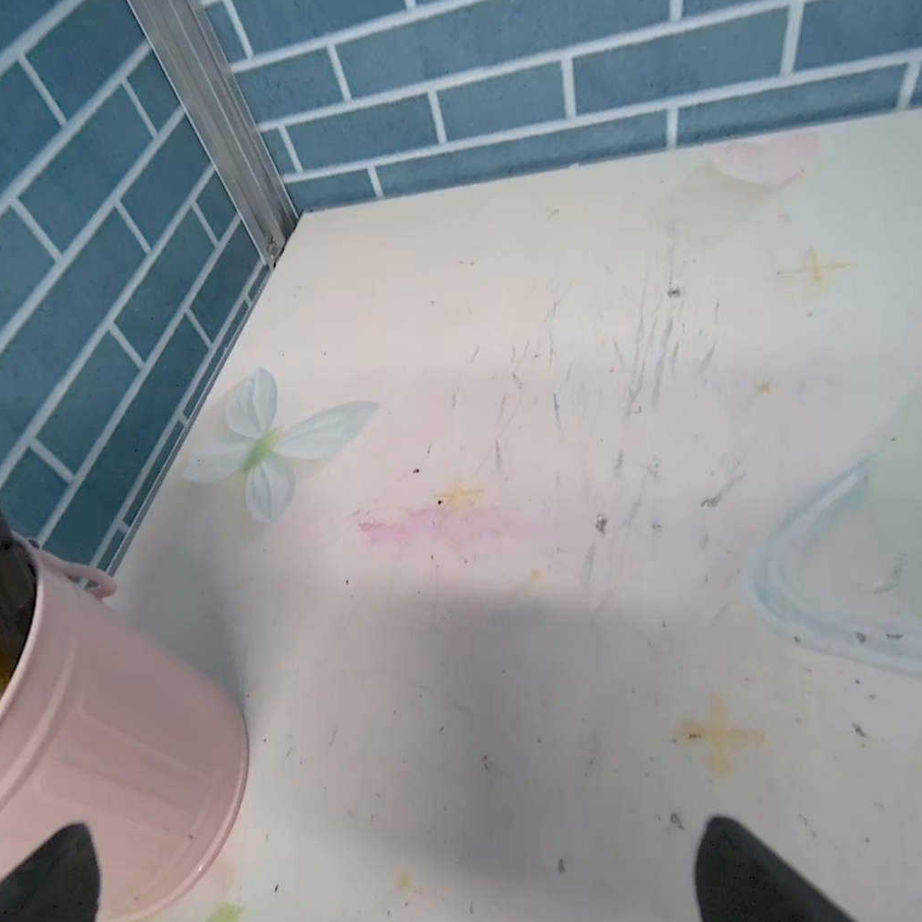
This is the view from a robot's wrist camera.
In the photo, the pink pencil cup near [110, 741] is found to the left of the gripper.
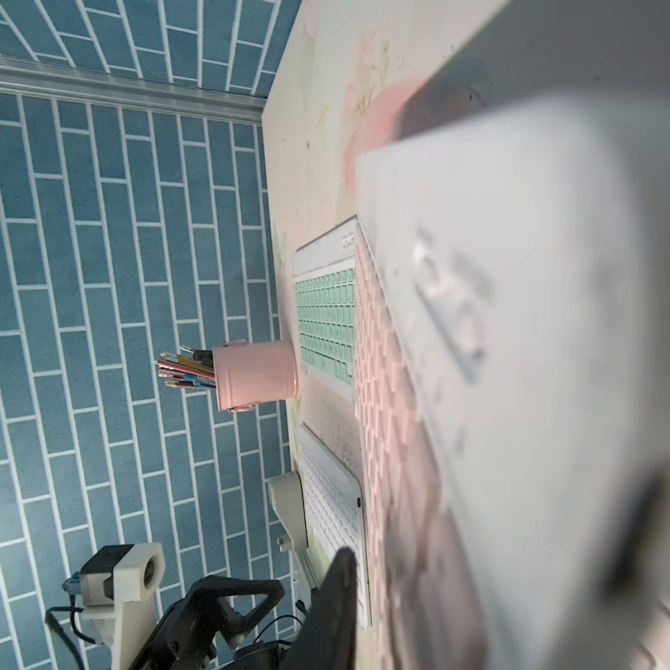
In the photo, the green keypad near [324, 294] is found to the left of the gripper.
